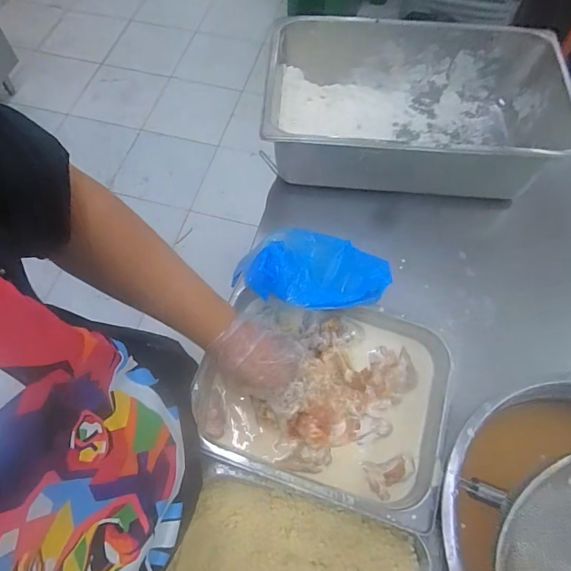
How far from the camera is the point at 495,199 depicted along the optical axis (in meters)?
0.787

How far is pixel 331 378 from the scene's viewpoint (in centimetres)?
55.9

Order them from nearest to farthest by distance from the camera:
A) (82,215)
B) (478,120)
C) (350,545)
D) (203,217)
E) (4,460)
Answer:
(4,460) < (82,215) < (350,545) < (478,120) < (203,217)

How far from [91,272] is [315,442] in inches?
13.39

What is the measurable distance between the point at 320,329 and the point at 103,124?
1951mm

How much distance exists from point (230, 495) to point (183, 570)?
101mm

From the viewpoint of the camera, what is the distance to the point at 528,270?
0.748m

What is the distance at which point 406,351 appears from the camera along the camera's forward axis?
1.915 feet

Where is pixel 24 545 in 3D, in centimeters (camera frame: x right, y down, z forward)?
(-13.8, 13.7, 19.9)

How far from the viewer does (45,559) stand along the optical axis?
0.216 metres

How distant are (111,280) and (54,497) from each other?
23.7 cm

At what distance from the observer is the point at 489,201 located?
79.5 centimetres

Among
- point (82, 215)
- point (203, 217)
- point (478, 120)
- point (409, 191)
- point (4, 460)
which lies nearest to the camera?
point (4, 460)

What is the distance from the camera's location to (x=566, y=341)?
2.182 feet

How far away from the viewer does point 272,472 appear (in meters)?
0.467

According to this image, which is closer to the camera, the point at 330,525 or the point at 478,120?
the point at 330,525

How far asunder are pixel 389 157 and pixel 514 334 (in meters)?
0.357

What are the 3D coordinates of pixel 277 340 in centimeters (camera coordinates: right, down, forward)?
(-1.0, 6.8, 49.4)

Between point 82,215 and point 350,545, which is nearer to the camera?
point 82,215

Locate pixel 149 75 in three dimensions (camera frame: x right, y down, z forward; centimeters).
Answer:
(-73.9, -112.9, 219.6)

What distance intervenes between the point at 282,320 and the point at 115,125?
1.867m

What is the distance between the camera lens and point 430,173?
731 mm

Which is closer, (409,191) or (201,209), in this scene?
(409,191)
